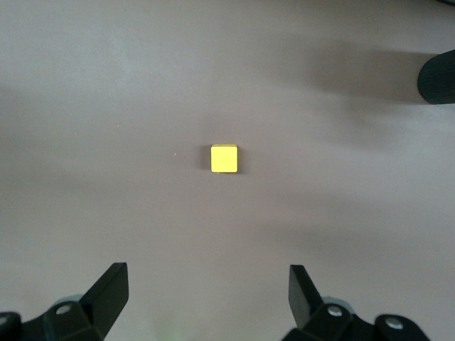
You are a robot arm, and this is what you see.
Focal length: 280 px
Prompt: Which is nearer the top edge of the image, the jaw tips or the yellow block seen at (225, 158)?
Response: The yellow block seen at (225, 158).

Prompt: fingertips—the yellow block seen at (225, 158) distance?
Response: 0.369m.

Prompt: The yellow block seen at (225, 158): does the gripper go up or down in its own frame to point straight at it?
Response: Up.

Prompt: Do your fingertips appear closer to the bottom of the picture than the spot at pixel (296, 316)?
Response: No.

